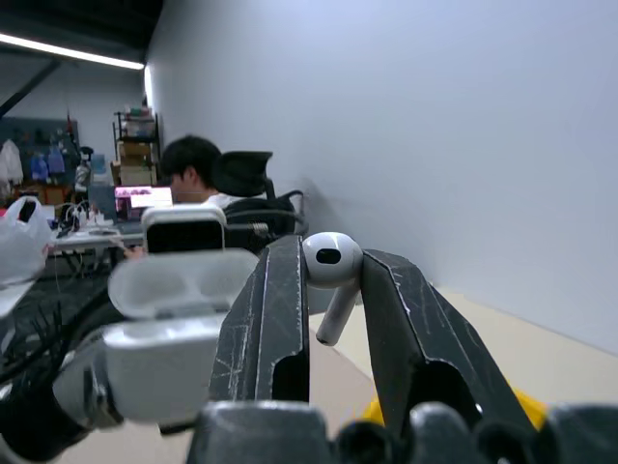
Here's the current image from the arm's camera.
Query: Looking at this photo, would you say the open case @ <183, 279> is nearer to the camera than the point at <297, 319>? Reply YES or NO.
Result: NO
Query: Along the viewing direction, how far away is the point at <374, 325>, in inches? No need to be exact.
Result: approximately 3 inches
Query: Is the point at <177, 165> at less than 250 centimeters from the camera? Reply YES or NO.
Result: YES
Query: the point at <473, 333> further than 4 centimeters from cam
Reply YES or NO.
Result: YES
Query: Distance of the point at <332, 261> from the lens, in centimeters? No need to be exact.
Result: approximately 10 centimeters
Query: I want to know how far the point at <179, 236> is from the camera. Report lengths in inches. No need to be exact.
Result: approximately 8 inches
